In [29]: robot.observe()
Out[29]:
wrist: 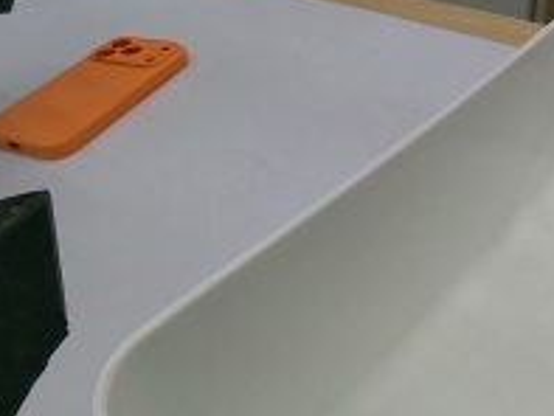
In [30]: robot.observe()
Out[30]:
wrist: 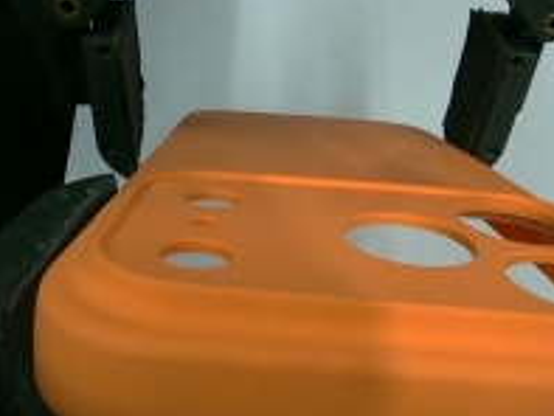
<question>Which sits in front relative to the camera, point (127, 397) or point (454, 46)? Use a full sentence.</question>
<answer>Comparing point (127, 397) and point (454, 46), the smaller distance from the camera belongs to point (127, 397).</answer>
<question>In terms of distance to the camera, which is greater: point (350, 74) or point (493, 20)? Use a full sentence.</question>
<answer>From the camera's viewpoint, the farther of point (350, 74) and point (493, 20) is point (350, 74).</answer>
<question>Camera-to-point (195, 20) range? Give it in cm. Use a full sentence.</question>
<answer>In this image, the depth of point (195, 20) is roughly 24.7 centimetres.</answer>
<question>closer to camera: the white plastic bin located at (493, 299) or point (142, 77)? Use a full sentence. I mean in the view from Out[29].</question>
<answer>Between the white plastic bin located at (493, 299) and point (142, 77), the one closer to the camera is the white plastic bin located at (493, 299).</answer>
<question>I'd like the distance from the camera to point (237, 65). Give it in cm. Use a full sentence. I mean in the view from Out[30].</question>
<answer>The range from the camera to point (237, 65) is 24.3 centimetres.</answer>
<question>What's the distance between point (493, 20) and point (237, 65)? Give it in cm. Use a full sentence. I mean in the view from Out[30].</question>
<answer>The distance of point (493, 20) from point (237, 65) is about 11.8 centimetres.</answer>
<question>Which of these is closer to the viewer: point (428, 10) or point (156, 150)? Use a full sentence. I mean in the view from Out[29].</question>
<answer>Comparing point (428, 10) with point (156, 150), the nearer to the camera is point (156, 150).</answer>
